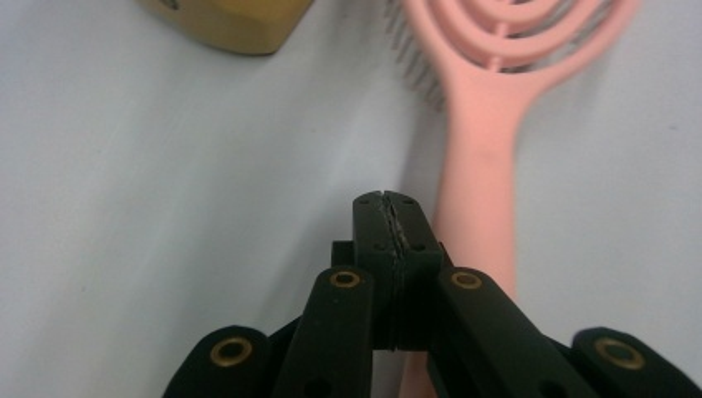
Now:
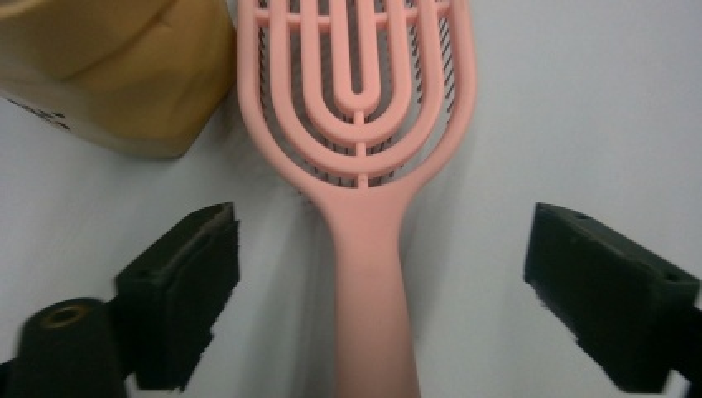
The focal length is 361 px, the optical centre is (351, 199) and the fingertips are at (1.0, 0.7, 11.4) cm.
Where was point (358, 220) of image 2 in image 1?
[482, 102]
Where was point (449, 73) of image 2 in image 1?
out of view
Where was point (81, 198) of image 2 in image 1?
[177, 93]
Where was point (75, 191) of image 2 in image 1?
[171, 86]
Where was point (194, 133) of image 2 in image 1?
[290, 27]
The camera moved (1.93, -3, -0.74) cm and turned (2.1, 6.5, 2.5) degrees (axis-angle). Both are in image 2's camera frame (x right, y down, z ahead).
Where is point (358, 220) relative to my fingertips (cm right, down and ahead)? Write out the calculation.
In image 1: (482, 102)
Lens distortion: small
Without the rotation = (482, 102) rotated by (-2.1, -6.5, -2.5) degrees = (433, 114)
Parallax in y = 114 − 220 = -106 px
Pixels from centre = 114 − 199 = -85 px
Depth = (focal length × move down − pixels from centre × move ahead) ÷ parallax = (361 × (-3) − (-85) × (-0.74)) ÷ (-106) = (-1083 − 62.9) ÷ (-106) = -1145.9 ÷ (-106) = 10.8 cm
Right of the camera = (x − centre x) × depth ÷ focal length = (358 − 351) × 10.8 ÷ 361 = 0.2 cm
Down from the camera = (y − centre y) × depth ÷ focal length = (220 − 199) × 10.8 ÷ 361 = 0.6 cm
From the fingertips = (right, down, depth) − fingertips = (0.2, 0.6, 10.8) − (1.0, 0.7, 11.4) = (-0.8, -0.1, -0.6) cm
Would closing now pinch that exact spot? yes
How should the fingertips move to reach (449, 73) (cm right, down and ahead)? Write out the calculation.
In image 1: out of view, so can't triangulate
Depth ≈ 12.1 cm
Right of the camera = (x − centre x) × depth ÷ focal length = (449 − 351) × 12.1 ÷ 361 = 3.3 cm
Down from the camera = (y − centre y) × depth ÷ focal length = (73 − 199) × 12.1 ÷ 361 = -4.2 cm
From the fingertips = (right, down, depth) − fingertips = (3.3, -4.2, 12.1) − (1.0, 0.7, 11.4) = (2.3, -4.9, 0.7) cm
Would closing now pinch that exact spot? no
